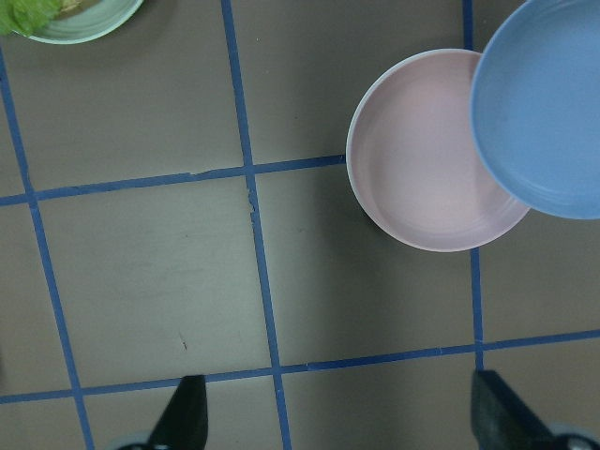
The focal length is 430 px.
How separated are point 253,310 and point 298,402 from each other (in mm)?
129

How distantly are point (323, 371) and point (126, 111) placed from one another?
36.9 centimetres

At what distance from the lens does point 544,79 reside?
0.412 meters

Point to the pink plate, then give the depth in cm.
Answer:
(422, 159), 46.9 cm

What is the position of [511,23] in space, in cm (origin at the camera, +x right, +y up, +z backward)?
(18.8, 18.3, -39.0)

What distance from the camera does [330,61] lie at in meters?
0.454

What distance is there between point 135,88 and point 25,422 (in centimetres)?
42.6

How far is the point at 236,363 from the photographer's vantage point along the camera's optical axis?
1.700ft

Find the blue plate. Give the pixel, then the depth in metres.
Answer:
(553, 104), 0.416 metres

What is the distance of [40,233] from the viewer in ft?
1.583

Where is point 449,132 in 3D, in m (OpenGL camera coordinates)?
(0.157, 0.100, -0.463)

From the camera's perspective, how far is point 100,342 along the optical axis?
1.677 feet

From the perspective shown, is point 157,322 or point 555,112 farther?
point 157,322

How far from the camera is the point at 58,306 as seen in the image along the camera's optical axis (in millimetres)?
501

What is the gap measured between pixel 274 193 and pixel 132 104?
17.6 centimetres

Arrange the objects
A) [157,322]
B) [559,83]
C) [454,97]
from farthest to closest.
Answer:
[157,322]
[454,97]
[559,83]

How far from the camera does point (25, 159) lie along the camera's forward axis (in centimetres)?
46.7

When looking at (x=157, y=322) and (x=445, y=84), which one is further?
(x=157, y=322)

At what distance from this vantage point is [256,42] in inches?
17.69
